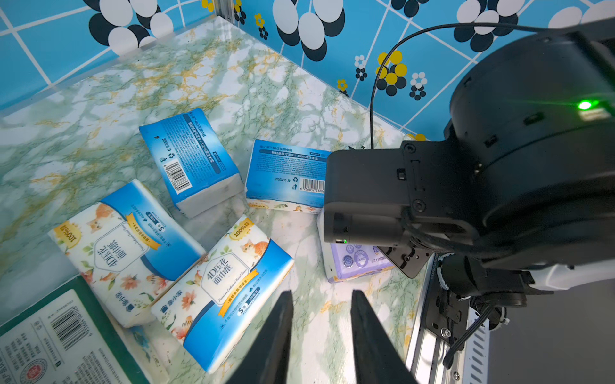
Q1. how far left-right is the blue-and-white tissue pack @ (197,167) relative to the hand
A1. 6.7 in to the left

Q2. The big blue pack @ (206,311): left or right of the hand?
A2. Left

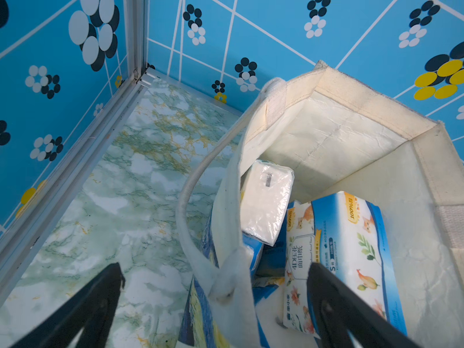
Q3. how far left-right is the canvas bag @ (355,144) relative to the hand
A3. 7.7 in to the right

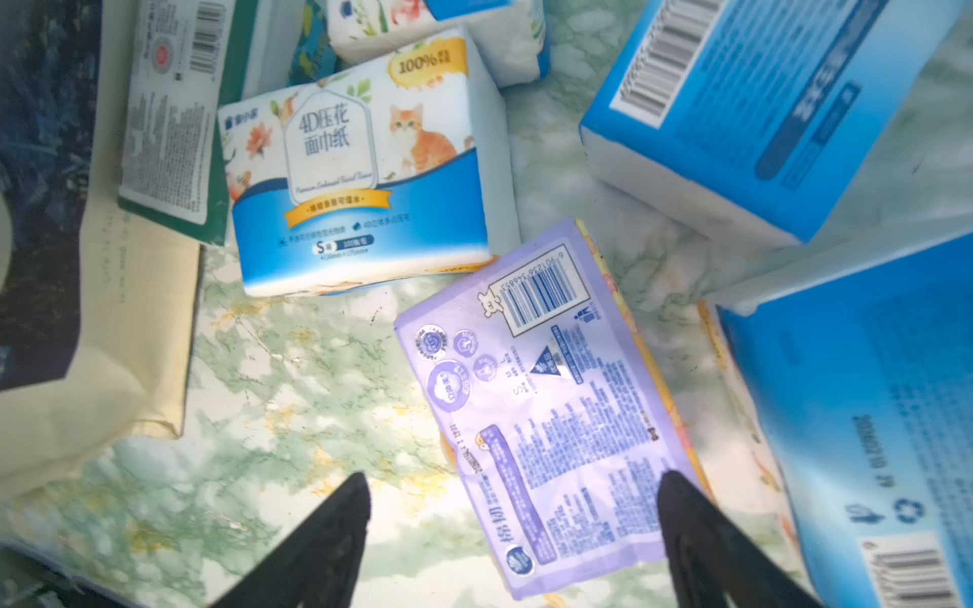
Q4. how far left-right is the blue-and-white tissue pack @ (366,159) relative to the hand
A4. 2.4 in to the left

